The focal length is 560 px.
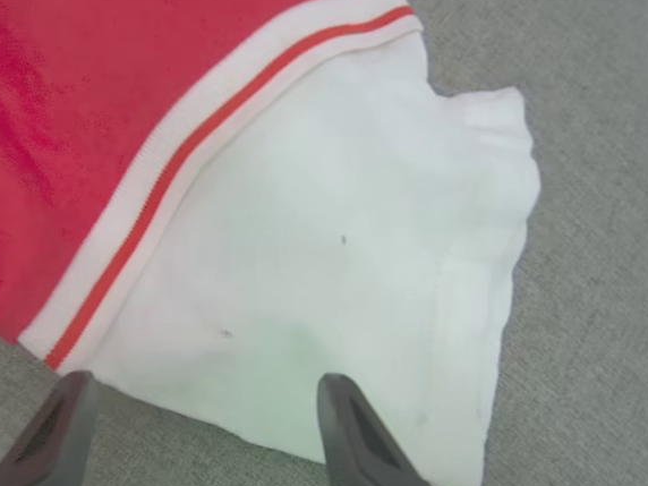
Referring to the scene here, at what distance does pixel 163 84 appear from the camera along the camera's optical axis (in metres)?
0.147

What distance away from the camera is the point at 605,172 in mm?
229

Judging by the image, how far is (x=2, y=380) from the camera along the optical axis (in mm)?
133

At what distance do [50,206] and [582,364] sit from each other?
0.174 metres

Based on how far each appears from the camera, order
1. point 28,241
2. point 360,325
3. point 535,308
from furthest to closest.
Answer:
point 535,308, point 360,325, point 28,241

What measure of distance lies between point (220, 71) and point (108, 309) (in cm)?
7.0

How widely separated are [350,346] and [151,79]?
8.9 cm

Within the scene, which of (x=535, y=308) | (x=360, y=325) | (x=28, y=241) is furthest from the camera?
(x=535, y=308)

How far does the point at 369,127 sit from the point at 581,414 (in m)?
0.117

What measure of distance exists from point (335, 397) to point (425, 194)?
0.083 meters

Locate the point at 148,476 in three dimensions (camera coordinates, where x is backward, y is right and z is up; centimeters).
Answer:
(-14.3, -4.7, -6.4)

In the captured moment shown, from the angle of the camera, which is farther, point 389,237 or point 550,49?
point 550,49

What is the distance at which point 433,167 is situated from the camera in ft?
0.548

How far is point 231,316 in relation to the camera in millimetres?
144

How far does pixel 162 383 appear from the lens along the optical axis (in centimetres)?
14.1

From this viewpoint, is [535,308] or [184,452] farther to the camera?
[535,308]

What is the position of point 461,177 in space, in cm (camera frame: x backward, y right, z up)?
(-17.0, 3.7, 1.8)

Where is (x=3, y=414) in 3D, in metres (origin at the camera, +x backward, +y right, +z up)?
(-0.132, -0.084, -0.045)

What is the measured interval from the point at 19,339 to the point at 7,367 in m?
0.020

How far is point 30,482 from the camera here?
7.1 centimetres

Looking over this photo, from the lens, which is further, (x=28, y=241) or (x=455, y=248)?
(x=455, y=248)

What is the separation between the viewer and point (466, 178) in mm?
171

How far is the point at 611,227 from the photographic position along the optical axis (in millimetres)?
223
